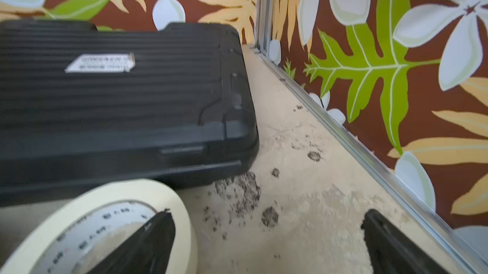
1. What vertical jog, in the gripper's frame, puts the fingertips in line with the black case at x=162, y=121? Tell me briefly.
0.2 centimetres up relative to the gripper axis.
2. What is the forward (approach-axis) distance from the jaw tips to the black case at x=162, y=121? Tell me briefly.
Around 8.7 centimetres to go.
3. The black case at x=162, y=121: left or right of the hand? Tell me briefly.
Going by the photo, left.
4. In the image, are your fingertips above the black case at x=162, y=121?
No.
